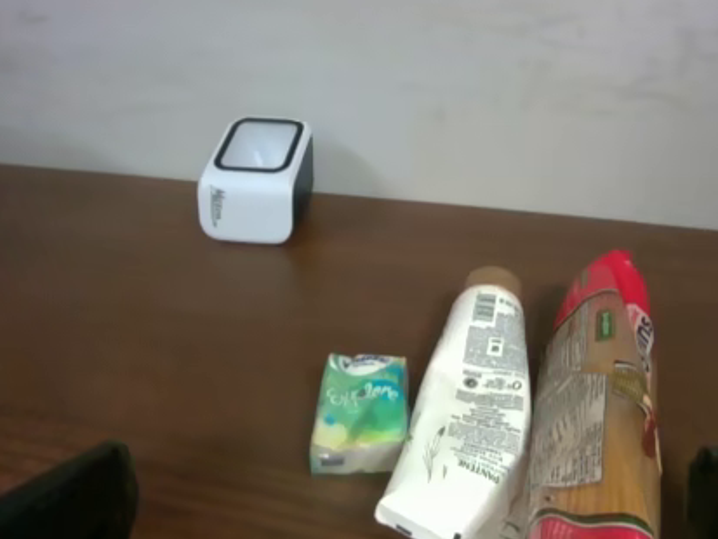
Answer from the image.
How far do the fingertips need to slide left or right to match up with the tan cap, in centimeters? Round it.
Right by 6 centimeters

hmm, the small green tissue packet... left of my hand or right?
Left

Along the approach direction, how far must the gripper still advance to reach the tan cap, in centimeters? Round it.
28 centimeters

